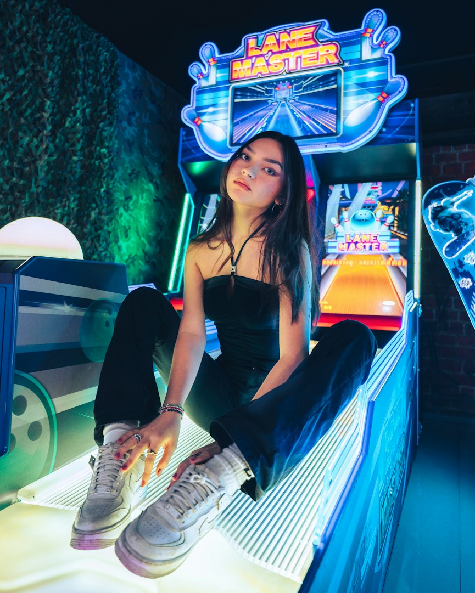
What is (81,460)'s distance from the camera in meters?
1.30

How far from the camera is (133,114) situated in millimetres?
3442

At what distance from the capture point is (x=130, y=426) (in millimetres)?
1044

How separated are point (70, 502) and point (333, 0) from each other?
3.43m

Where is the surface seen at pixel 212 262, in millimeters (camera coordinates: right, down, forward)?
(-83, -115, 1395)

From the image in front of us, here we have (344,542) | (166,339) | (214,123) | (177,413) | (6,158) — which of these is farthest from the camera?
(214,123)

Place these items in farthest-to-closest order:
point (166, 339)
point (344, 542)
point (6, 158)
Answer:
point (6, 158) > point (166, 339) > point (344, 542)

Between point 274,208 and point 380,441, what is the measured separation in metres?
0.82

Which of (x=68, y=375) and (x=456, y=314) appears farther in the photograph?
(x=456, y=314)

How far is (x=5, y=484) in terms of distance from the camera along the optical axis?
1.09 m

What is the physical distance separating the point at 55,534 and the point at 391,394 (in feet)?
3.10

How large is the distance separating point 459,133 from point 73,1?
119 inches

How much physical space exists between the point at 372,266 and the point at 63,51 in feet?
8.19

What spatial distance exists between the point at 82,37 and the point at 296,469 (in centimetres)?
315

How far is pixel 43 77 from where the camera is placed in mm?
2592

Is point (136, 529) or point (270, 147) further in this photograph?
point (270, 147)

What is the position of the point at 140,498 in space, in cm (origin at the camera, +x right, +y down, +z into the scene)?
(-23, 48, 99)

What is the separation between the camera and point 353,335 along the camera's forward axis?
110 cm

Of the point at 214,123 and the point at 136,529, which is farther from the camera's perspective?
the point at 214,123

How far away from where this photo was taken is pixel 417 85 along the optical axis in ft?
11.8

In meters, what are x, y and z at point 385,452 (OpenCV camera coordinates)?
(0.44, 0.46, 1.25)

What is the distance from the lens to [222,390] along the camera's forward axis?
1.31 m

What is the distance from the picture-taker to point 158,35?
3.32m
